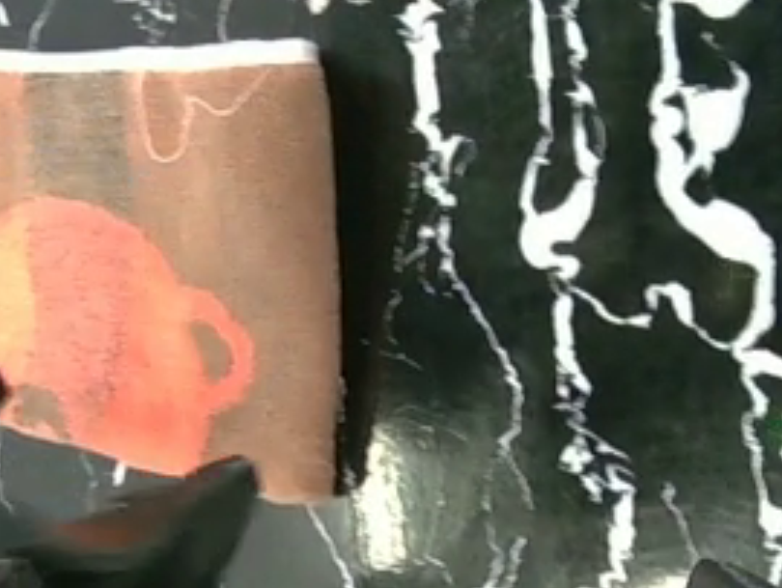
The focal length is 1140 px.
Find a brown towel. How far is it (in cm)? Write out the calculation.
Pixel: (105, 227)
Edge pixels: (94, 56), (94, 450)
Apparent size = 450 - 56 = 394 px
True size ≈ 12.6 cm
Depth = focal length × true size / apparent size = 1140 × 12.6 / 394 = 36.5 cm
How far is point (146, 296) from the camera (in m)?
0.359
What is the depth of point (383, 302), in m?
0.331
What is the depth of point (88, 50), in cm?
38.3
